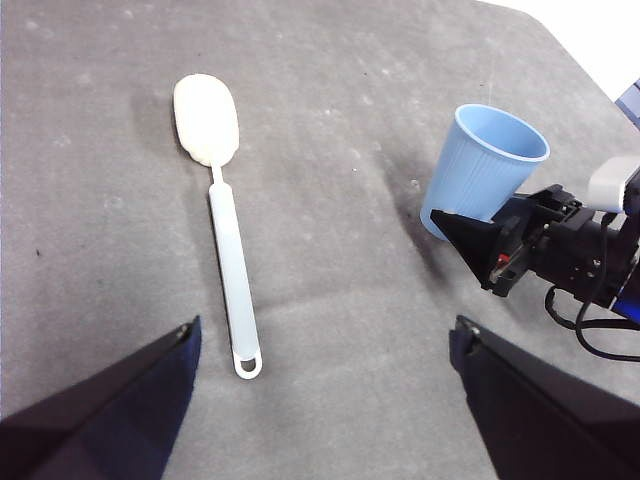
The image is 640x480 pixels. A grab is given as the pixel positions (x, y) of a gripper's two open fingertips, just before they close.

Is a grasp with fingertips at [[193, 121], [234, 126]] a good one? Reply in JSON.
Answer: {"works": false, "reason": "finger_hits_object"}

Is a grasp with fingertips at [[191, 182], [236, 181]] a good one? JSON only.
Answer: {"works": true}

